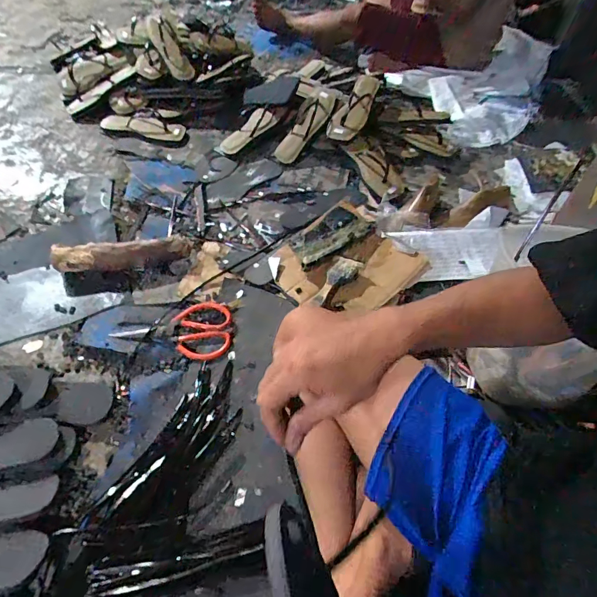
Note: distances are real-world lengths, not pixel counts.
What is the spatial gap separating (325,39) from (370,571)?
1.678 meters

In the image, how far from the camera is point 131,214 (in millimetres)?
934

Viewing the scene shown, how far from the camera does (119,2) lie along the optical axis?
1.907 meters

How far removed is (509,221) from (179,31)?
1067 mm

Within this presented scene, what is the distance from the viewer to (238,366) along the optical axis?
27.43 inches

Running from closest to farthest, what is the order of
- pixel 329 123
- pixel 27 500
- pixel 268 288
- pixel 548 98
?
pixel 27 500, pixel 268 288, pixel 329 123, pixel 548 98

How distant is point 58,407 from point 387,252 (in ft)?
1.943

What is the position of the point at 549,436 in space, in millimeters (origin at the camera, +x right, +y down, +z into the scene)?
(263, 144, 430)

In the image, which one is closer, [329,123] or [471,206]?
[471,206]

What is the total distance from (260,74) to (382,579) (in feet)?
4.395

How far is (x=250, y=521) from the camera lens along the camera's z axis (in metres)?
0.550

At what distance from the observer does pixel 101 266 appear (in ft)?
2.587

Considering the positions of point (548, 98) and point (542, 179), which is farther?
point (548, 98)

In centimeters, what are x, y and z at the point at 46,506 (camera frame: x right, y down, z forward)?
(-34.2, 28.2, 55.4)

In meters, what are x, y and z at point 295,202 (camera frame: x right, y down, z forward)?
(-0.006, -0.233, 0.994)

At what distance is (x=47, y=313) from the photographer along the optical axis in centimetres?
76.4

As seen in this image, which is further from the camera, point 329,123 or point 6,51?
point 6,51

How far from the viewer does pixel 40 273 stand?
816mm

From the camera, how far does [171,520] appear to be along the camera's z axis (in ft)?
1.820

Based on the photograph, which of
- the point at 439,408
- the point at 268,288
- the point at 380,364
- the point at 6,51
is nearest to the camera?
the point at 380,364

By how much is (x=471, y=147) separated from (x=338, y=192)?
1.372 feet

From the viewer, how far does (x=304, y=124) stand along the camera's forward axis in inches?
41.61

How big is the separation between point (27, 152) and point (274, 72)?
775 mm
